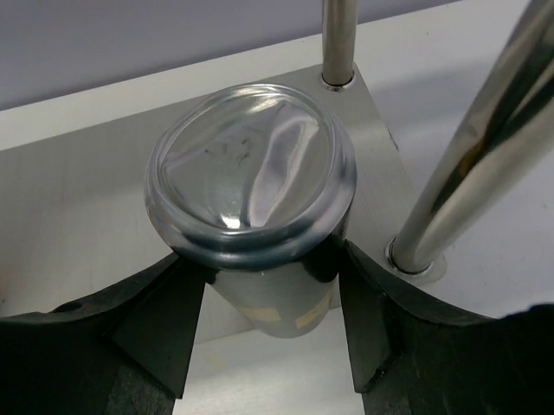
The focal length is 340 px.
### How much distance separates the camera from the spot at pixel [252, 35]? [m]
0.383

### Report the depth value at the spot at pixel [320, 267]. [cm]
12.5

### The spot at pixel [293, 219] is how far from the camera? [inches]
4.0

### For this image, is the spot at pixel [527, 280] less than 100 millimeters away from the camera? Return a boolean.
false

